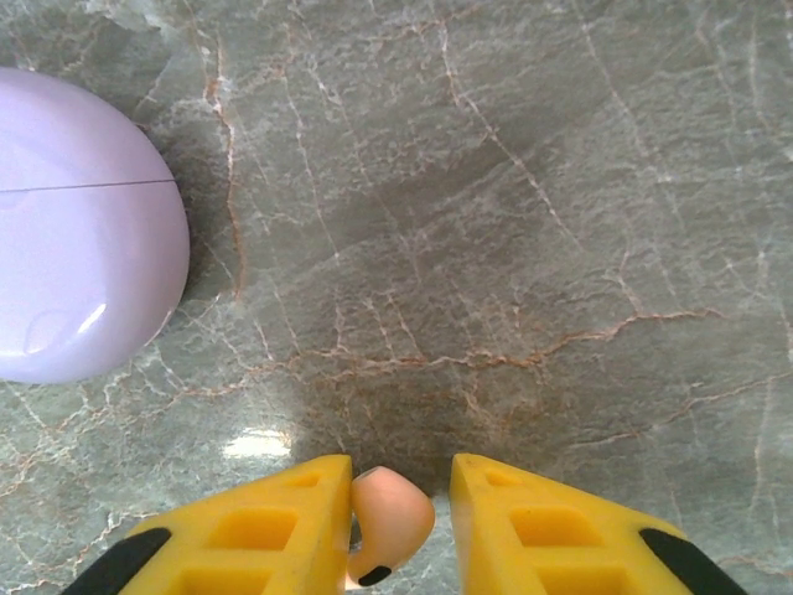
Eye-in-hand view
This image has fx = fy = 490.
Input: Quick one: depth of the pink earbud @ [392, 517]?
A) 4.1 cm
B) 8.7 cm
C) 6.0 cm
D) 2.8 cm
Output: B)
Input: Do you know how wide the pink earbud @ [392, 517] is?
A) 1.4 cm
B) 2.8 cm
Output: A)
